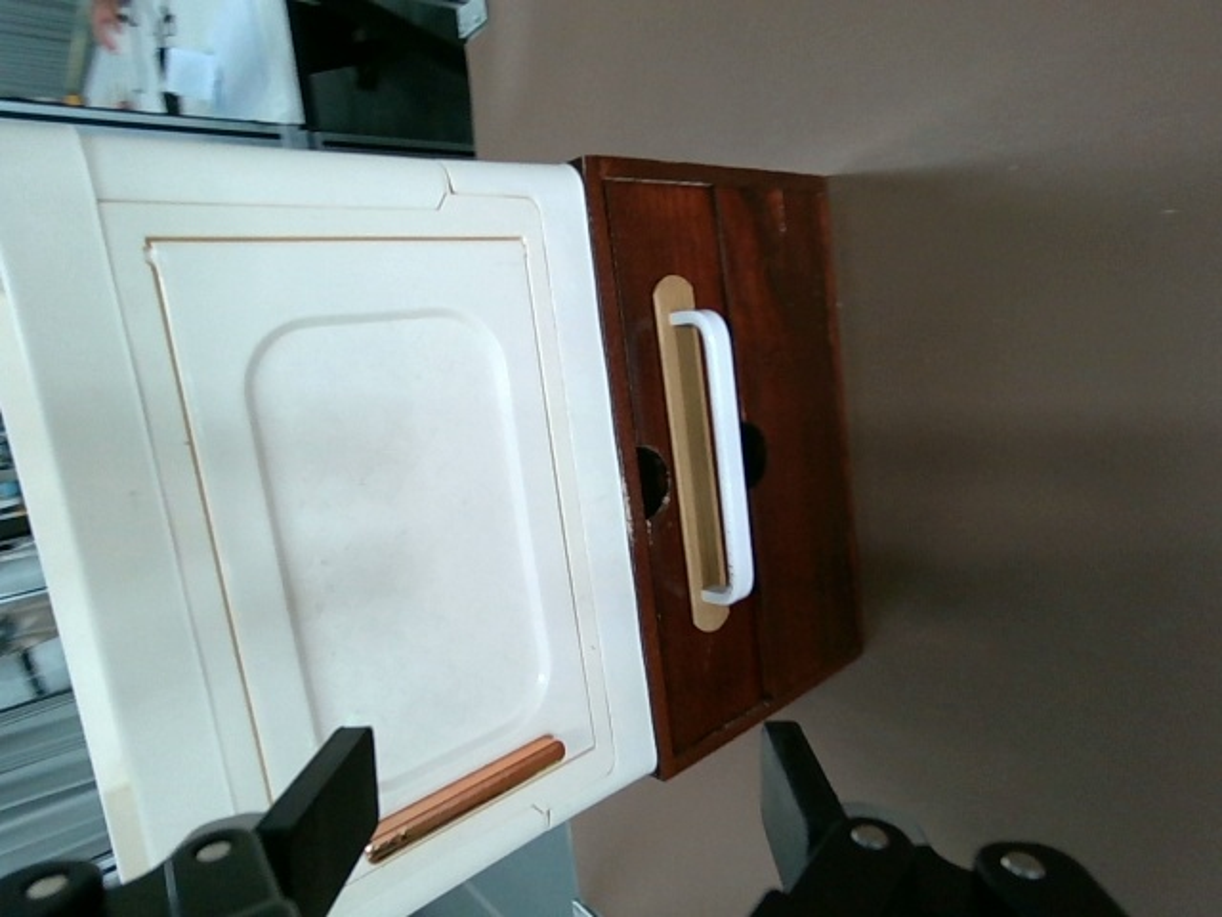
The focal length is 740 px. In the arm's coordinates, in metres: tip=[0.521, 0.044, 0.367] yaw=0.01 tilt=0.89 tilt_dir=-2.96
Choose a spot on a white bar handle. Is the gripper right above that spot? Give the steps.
White bar handle: at (715, 335)
Spot straight below the gripper: (1123, 432)
Gap right in the picture ~ -0.152 m
Gap up in the picture ~ 0.051 m
Picture right, in the arm's axes = (cos(yaw), sin(yaw)) = (cos(0.01), sin(0.01)) = (1.000, 0.010)
Picture up, in the arm's axes = (-sin(yaw), cos(yaw)) = (-0.010, 1.000)
Move = gap right * picture right + gap up * picture up = -0.152 * (1.000, 0.010) + 0.051 * (-0.010, 1.000) = (-0.153, 0.049) m
New position = tip + move = (0.521, 0.044) + (-0.153, 0.049) = (0.368, 0.093) m
Length of the move = sqrt((-0.153)**2 + 0.049**2) = 0.161 m
Lined up (within 0.02 m)? 0.161 >= 0.02, so no
